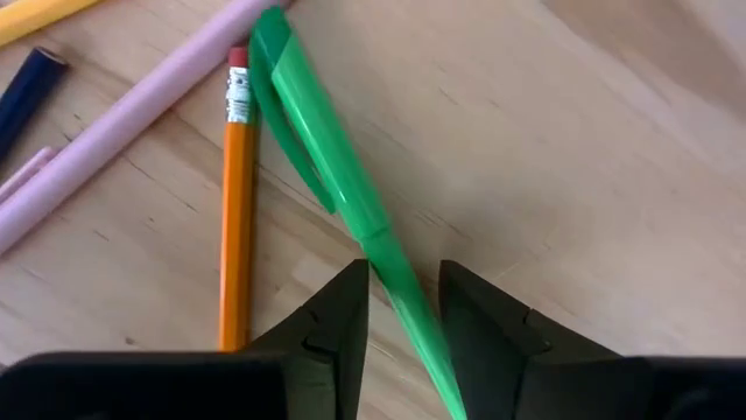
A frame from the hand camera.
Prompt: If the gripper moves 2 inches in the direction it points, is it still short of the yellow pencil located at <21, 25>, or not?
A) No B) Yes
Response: A

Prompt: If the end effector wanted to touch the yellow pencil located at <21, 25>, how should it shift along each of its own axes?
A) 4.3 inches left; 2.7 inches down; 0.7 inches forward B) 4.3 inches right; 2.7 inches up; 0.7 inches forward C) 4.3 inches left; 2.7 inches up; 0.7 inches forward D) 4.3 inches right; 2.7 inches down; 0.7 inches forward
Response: C

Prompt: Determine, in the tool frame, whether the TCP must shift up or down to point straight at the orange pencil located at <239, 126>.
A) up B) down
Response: A

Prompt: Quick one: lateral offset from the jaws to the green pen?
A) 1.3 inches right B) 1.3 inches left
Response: B

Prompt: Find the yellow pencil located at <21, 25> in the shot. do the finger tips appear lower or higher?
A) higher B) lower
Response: B

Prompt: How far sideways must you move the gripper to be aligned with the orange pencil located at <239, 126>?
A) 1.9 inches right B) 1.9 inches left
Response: B

